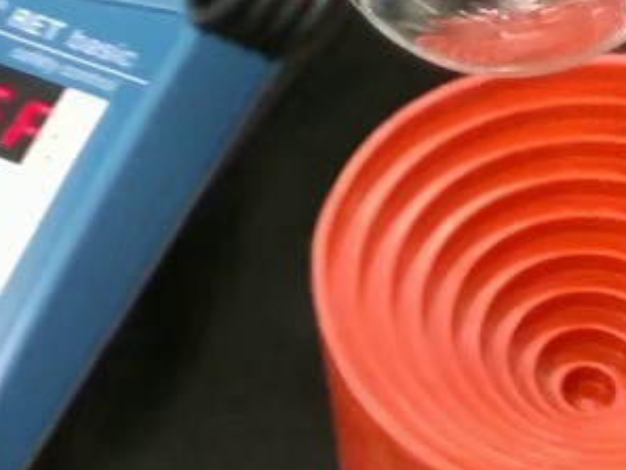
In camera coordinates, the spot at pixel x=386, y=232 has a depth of 219 mm.
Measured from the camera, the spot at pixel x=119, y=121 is 226 mm away.
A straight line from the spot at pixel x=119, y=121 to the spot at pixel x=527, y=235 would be 75 mm long.
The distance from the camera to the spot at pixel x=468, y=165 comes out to 227 mm.
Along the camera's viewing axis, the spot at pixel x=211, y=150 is 244 mm out.
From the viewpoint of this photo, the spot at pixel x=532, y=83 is 227 mm away.
